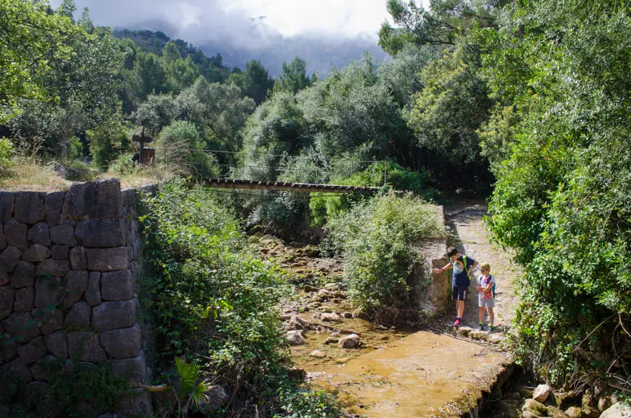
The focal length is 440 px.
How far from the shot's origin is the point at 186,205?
8445mm

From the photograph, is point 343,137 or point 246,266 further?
point 343,137

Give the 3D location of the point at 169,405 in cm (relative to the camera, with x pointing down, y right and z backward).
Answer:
(227, -169, -510)

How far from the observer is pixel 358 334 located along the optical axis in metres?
9.12

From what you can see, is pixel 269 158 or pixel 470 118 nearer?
pixel 470 118

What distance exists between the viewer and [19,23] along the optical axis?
9.16 meters

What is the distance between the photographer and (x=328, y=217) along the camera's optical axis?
16.6 metres

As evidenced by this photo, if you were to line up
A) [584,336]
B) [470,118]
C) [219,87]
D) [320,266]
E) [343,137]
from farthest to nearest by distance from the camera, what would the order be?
[219,87] → [343,137] → [470,118] → [320,266] → [584,336]

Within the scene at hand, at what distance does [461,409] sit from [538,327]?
1983mm

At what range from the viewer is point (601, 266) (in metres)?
5.12

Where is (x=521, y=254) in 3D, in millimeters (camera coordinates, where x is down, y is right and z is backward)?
(723, 3242, -6961)

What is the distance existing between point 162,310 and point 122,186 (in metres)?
1.88

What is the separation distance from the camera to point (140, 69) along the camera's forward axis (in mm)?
40656

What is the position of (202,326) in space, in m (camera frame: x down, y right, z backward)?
(1.56, -1.51, -5.88)

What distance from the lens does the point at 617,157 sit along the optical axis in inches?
207

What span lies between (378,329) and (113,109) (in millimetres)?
18620

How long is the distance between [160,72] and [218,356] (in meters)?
41.7

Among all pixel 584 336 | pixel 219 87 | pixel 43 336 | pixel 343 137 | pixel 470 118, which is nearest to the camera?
pixel 43 336

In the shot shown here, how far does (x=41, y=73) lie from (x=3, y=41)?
2.97 m

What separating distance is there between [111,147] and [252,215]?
26.3ft

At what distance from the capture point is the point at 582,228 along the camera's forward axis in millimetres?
5379

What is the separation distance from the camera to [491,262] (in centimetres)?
1110

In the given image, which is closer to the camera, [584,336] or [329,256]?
[584,336]
